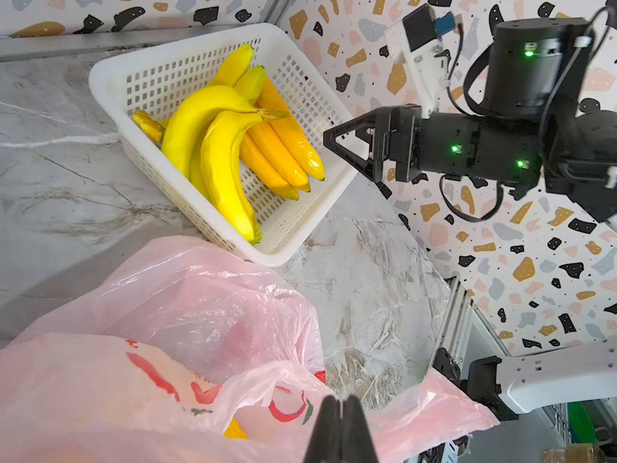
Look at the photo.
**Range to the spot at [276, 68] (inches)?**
22.3 in

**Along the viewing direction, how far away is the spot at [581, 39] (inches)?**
8.1 in

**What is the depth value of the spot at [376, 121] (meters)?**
0.289 m

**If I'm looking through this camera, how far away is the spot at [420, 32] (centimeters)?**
28.0 cm

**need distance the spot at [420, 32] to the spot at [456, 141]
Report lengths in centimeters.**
10.0 cm

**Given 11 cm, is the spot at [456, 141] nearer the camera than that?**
No

